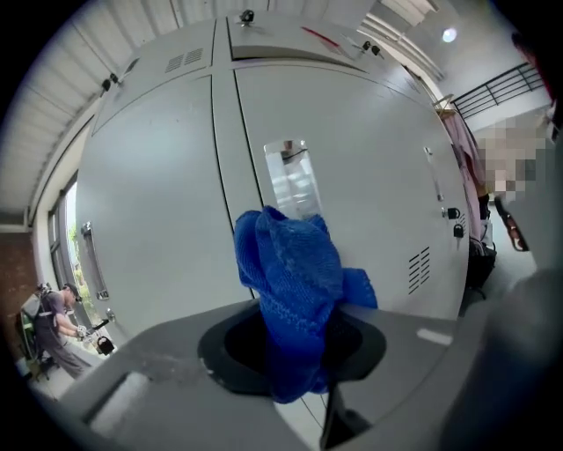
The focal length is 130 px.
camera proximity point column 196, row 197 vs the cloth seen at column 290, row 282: the cloth seen at column 290, row 282
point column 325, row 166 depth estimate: 12.4 centimeters
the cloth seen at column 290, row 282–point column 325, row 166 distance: 11.4 centimeters
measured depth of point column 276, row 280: 6.9 centimeters
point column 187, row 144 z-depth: 10.3 centimeters
